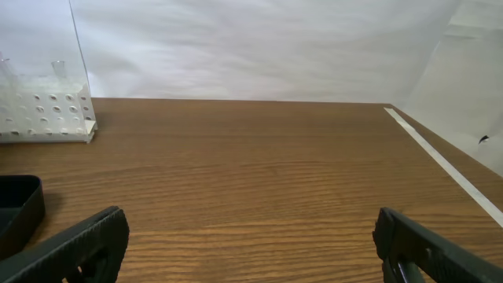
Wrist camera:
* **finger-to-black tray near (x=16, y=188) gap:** 32.2 cm
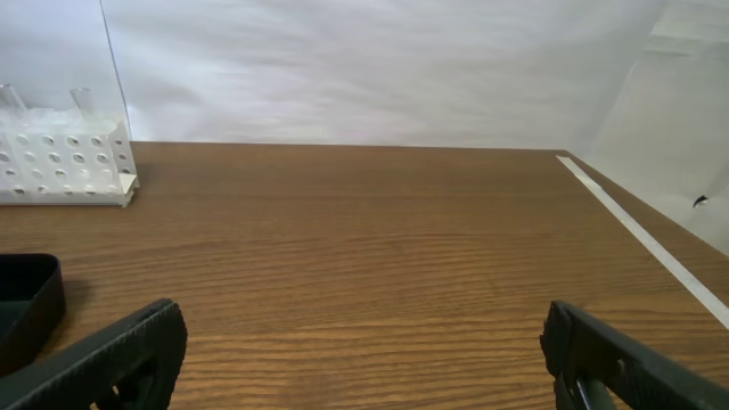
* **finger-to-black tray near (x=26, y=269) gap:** 32.0 cm
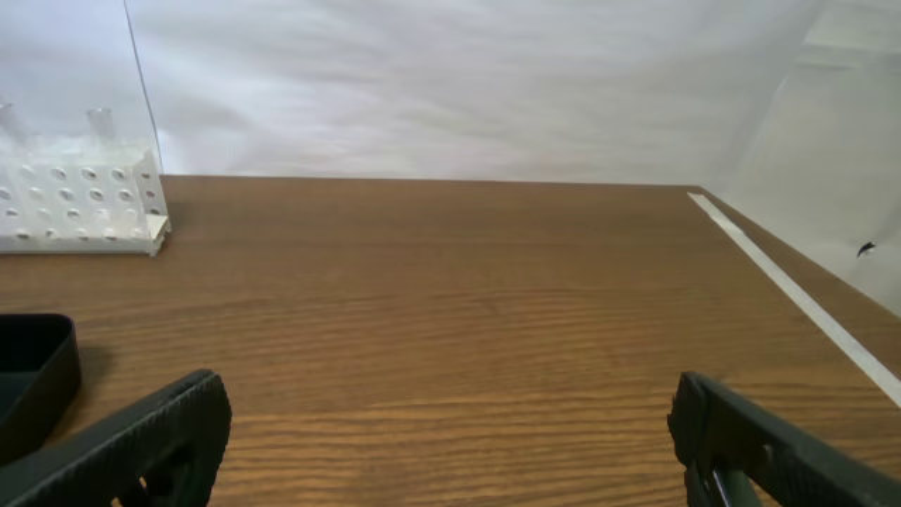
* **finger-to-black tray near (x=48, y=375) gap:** 28.0 cm
